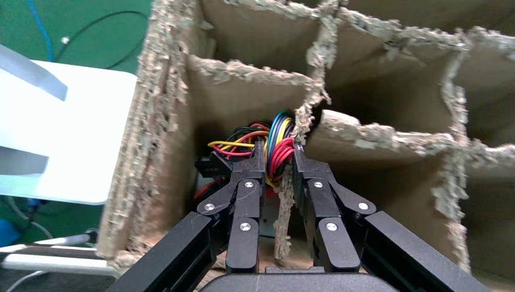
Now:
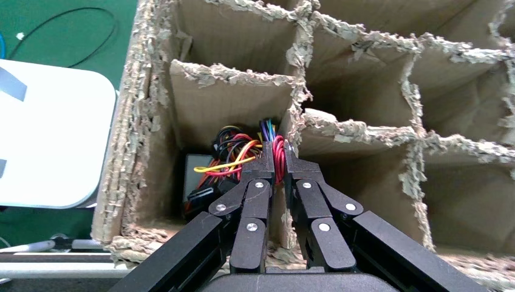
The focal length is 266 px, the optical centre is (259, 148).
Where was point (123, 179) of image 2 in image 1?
[132, 186]
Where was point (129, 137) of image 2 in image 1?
[140, 138]
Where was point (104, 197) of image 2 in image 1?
[109, 206]
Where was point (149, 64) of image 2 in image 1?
[166, 56]
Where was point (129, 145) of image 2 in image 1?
[140, 147]
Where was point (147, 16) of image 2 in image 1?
[167, 2]
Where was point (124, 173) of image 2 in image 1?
[133, 179]
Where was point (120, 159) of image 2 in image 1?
[130, 162]
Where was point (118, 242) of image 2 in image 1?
[123, 258]
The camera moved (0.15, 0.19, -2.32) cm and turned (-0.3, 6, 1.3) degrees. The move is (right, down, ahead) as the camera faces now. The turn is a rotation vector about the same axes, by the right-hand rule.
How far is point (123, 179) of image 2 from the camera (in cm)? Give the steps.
Match in image 1: (132, 186)
Lens distortion: small
With the camera's turn undone = (132, 186) rotated by (0.3, -6, -1.3) degrees = (97, 190)
Disparity in x = 97 − 123 = -26 px
Pixels from centre = 97 − 259 = -162 px
Depth = (focal length × move right − pixels from centre × move ahead) / disparity = (266 × 0.15 − (-162) × (-2.32)) / (-26) = (39.9 − 375.84) / (-26) = -335.94 / (-26) = 12.9 cm
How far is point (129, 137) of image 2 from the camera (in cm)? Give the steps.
Match in image 1: (140, 138)
Lens distortion: small
With the camera's turn undone = (140, 138) rotated by (0.3, -6, -1.3) degrees = (105, 139)
Disparity in x = 105 − 129 = -24 px
Pixels from centre = 105 − 259 = -154 px
Depth = (focal length × move right − pixels from centre × move ahead) / disparity = (266 × 0.15 − (-154) × (-2.32)) / (-24) = (39.9 − 357.28) / (-24) = -317.38 / (-24) = 13.2 cm
